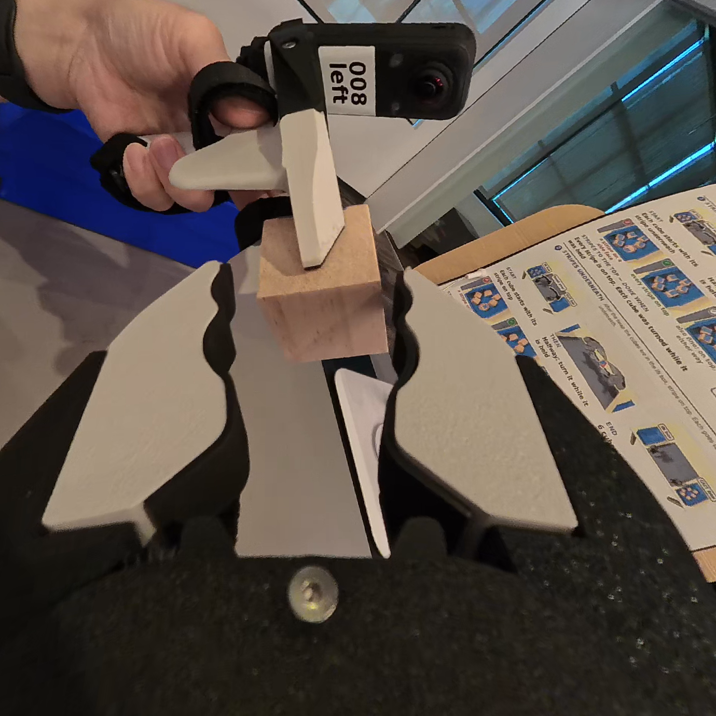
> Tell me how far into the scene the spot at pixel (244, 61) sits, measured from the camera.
20.3 centimetres
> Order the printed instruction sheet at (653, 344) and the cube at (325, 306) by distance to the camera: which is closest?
the cube
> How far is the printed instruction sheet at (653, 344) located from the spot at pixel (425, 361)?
38.2 centimetres
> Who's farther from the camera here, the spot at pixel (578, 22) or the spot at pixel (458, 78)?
the spot at pixel (578, 22)
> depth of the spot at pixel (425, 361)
9.2 centimetres
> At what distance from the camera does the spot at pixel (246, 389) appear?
40.7 centimetres
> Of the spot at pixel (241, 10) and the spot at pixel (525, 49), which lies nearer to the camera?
the spot at pixel (241, 10)
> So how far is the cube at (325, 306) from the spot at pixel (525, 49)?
381.4 centimetres
